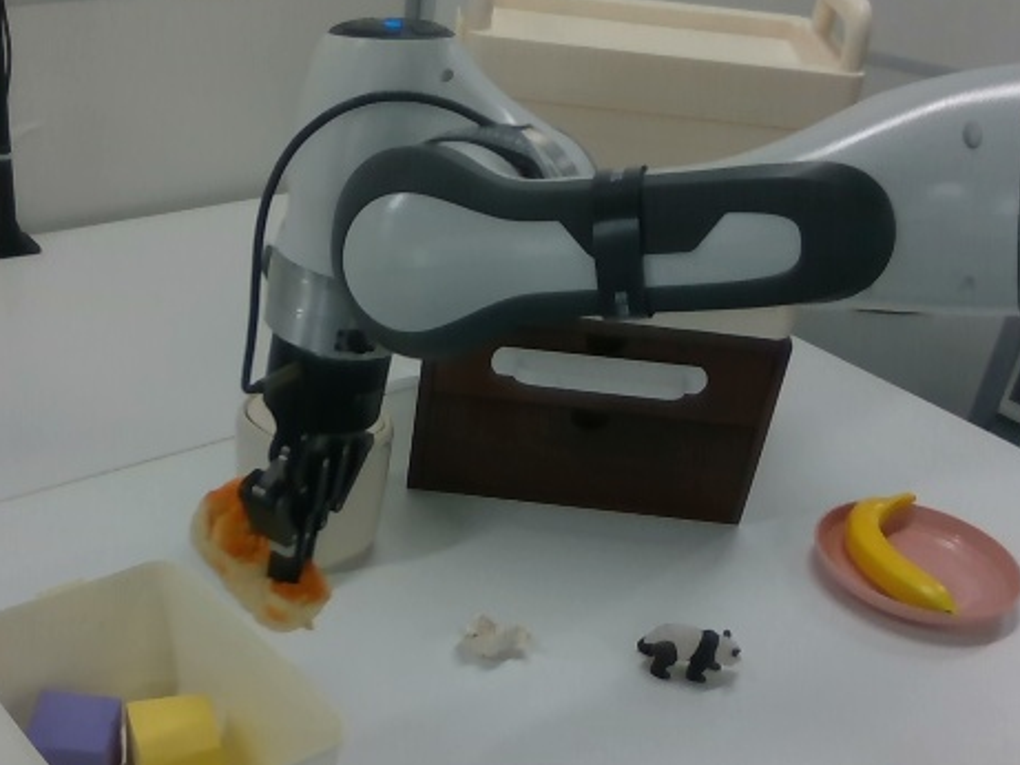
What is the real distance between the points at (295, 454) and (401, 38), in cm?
24.9
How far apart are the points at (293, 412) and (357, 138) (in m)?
0.172
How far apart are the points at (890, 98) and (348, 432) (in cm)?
35.4
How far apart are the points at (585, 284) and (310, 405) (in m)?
0.236
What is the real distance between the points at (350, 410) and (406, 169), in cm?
20.5
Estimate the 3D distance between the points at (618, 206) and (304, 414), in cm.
27.0
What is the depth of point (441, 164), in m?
0.626
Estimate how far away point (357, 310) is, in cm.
66.4
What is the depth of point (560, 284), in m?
0.615
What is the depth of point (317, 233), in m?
0.748
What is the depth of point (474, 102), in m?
0.705
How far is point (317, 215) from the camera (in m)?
0.744
